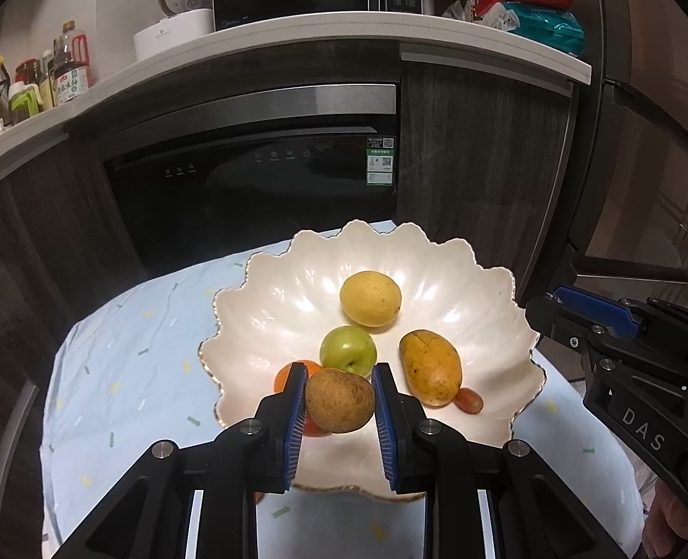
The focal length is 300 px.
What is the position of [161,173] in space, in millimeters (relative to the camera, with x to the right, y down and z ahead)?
(-346, -208, 466)

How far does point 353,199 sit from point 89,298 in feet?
1.941

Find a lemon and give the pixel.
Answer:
(371, 299)

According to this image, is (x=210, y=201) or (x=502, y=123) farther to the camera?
(x=210, y=201)

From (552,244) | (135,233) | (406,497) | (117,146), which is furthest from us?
(135,233)

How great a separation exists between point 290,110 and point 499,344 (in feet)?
1.394

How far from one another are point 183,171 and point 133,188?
138mm

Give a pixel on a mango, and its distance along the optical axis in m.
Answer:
(431,366), 0.219 m

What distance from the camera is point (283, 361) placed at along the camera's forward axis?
267mm

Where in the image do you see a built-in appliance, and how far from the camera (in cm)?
(266,180), 48.6 cm

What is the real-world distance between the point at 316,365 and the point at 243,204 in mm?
395

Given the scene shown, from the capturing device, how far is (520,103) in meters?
0.362

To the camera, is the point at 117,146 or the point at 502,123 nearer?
the point at 502,123

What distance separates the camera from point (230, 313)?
0.832ft

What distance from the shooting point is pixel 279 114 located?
0.407m

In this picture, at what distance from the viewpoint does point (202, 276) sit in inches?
14.92

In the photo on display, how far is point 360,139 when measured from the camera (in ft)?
1.426

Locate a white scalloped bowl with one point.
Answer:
(440, 277)

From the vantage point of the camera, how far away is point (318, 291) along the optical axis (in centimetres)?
32.3

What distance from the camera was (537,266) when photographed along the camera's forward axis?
562 mm

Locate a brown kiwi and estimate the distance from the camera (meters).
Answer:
(339, 401), 0.096 meters

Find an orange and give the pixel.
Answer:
(282, 376)

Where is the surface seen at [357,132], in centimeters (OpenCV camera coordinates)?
(2.1, -23.2, 42.6)
